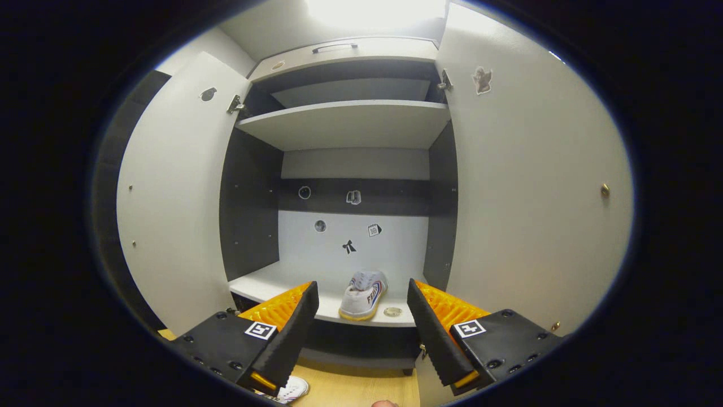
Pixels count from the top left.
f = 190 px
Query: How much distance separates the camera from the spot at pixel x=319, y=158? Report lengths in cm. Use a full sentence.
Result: The spot at pixel x=319, y=158 appears at a camera distance of 56.5 cm.
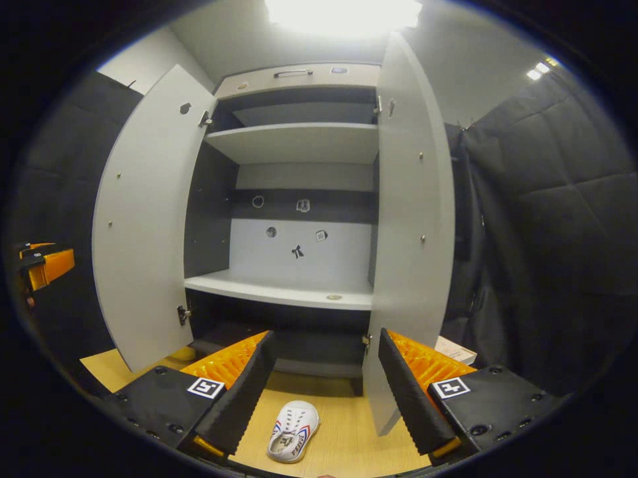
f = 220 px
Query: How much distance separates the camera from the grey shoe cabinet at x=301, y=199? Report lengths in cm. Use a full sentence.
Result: The grey shoe cabinet at x=301, y=199 appears at a camera distance of 72.2 cm.
